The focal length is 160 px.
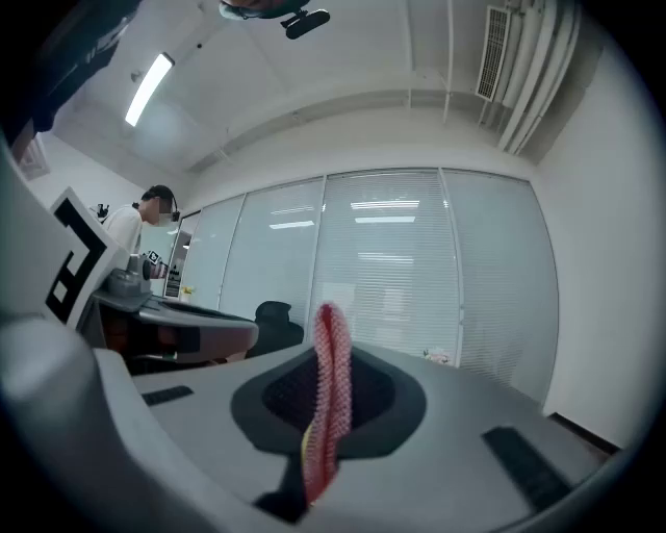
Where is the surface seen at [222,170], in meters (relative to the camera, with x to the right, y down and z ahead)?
(-1.953, -1.658, 2.196)

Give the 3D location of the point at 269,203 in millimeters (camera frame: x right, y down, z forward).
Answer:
(-694, -659, 1585)

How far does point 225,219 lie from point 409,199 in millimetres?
2141

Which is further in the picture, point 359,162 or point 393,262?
point 359,162

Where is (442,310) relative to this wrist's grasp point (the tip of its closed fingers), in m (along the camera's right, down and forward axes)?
(0.749, 0.264, 0.803)

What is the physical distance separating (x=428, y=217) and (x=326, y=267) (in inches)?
35.18

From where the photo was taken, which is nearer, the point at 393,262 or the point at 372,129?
the point at 393,262

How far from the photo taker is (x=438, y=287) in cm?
95.2

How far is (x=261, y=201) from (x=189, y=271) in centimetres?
154.9

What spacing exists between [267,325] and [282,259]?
57.6cm

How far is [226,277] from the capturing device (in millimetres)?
1542

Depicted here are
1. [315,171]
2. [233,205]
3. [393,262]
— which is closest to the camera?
[393,262]

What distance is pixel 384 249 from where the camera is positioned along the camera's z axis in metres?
1.132

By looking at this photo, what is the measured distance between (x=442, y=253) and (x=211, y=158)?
3999mm

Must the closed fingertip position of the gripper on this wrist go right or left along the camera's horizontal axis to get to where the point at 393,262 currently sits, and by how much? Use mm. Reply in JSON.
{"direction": "right", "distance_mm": 449}

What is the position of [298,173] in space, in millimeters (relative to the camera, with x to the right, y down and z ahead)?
(-371, -975, 1534)

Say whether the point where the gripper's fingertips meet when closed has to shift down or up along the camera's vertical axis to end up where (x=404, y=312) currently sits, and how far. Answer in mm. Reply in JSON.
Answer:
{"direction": "down", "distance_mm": 281}

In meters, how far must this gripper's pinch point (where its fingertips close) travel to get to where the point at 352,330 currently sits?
1.061

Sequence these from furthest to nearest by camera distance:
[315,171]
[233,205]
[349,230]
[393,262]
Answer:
[233,205], [315,171], [349,230], [393,262]

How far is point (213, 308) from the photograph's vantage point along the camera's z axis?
151.5 centimetres

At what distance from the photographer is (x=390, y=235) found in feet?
3.743

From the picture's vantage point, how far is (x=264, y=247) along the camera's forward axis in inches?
57.28

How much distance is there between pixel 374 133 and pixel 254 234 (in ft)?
5.533

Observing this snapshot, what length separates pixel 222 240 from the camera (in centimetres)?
170.6

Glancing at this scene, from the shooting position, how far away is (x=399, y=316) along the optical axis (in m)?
0.995

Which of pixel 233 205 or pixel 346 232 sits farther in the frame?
pixel 233 205

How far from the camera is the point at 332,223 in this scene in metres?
1.308
